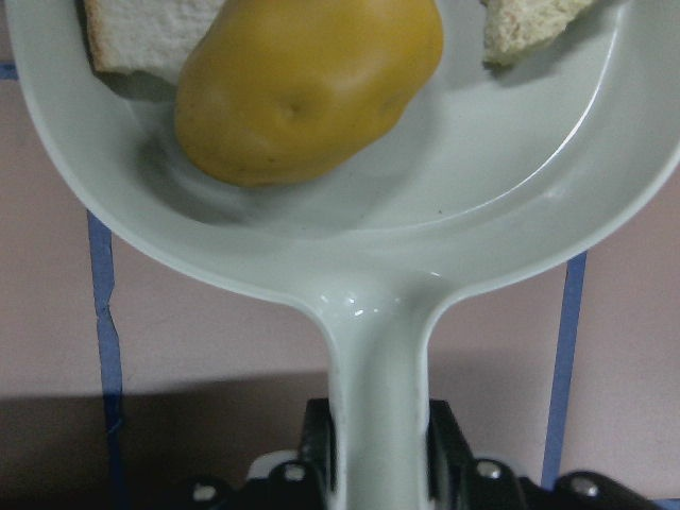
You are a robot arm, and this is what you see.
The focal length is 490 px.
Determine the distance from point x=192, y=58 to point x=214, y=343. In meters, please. around 0.149 m
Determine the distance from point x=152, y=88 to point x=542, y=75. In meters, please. around 0.147 m
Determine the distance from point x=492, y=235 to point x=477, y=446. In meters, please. around 0.156 m
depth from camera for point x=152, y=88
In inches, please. around 7.3 in
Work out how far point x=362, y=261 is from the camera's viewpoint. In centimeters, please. around 17.2 cm
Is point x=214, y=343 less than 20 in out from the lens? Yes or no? yes
